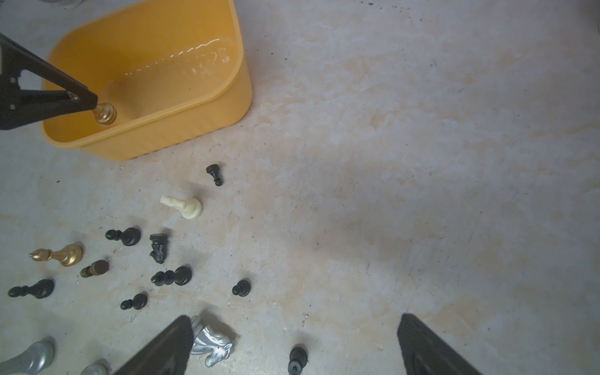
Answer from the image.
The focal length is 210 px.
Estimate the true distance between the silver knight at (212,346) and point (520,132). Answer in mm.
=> 377 mm
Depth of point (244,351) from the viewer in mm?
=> 214 mm
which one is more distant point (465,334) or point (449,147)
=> point (449,147)
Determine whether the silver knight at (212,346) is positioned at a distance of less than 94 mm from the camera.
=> no
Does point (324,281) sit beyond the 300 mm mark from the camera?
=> no
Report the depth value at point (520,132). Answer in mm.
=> 223 mm
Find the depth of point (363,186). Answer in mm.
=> 233 mm
